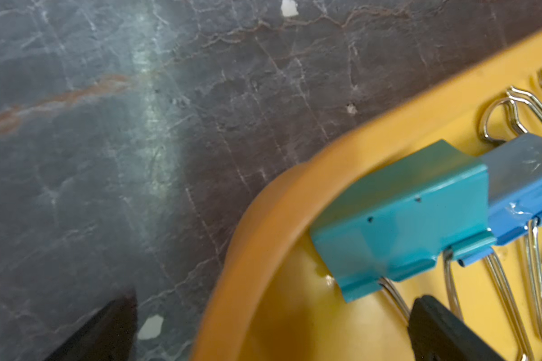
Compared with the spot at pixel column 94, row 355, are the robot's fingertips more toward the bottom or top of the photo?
The robot's fingertips are nearer the top of the photo than the spot at pixel column 94, row 355.

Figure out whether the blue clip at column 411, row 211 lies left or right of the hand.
Hmm, right.

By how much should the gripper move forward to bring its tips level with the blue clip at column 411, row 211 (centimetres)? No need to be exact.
1 centimetre forward.

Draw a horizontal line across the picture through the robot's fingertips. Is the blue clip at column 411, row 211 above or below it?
The blue clip at column 411, row 211 appears above the robot's fingertips in the picture.

